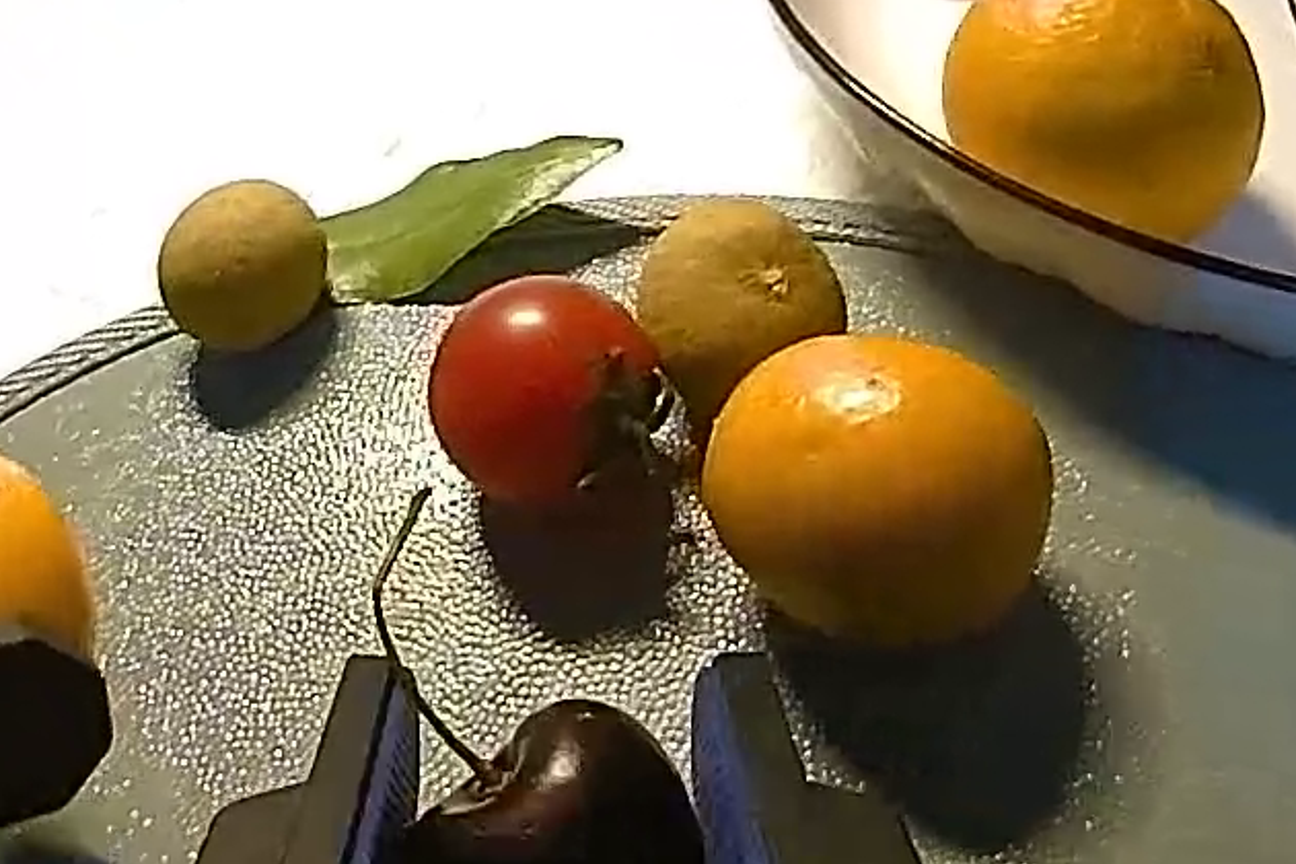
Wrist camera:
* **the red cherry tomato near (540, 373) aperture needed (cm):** 2.6
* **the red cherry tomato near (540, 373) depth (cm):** 14.2
